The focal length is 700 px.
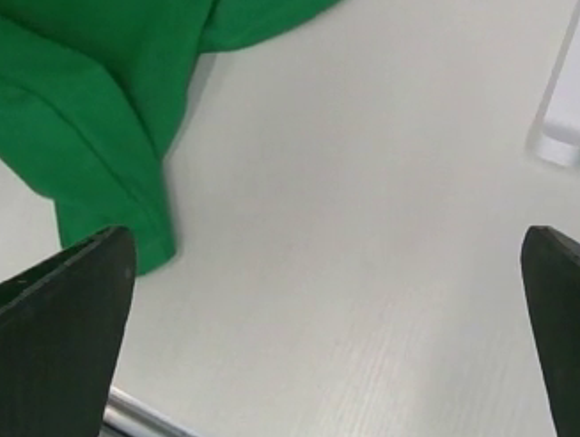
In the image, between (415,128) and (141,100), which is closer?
(415,128)

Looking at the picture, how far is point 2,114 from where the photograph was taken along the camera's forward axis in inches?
17.99

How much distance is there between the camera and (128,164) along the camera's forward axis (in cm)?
47.1

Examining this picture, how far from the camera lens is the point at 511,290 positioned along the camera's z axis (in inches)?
16.16

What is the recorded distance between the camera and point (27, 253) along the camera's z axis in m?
0.502

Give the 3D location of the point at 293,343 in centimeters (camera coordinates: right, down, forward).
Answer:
(0.3, 7.6, 43.9)

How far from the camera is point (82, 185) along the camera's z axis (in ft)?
1.552

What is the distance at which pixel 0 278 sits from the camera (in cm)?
50.3

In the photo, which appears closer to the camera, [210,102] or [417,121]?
[417,121]

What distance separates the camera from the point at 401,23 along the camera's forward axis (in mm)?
461

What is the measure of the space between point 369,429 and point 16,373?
0.344 meters

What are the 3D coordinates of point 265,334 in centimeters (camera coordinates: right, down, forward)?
(-1.5, 7.1, 44.5)

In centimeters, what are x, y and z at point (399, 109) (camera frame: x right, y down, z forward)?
(7.3, -7.2, 45.0)

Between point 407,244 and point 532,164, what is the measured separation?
0.093 meters

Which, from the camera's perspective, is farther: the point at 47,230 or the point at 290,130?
the point at 47,230

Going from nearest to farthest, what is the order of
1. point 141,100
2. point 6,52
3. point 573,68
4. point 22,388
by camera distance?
point 22,388
point 573,68
point 6,52
point 141,100

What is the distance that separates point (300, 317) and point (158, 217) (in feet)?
0.370

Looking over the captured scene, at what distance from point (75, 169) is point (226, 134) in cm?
10.1

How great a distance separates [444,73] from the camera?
1.465 ft

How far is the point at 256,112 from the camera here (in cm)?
47.7

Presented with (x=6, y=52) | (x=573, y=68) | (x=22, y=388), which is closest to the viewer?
(x=22, y=388)

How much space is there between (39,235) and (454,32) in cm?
31.9

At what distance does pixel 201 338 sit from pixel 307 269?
8.1cm
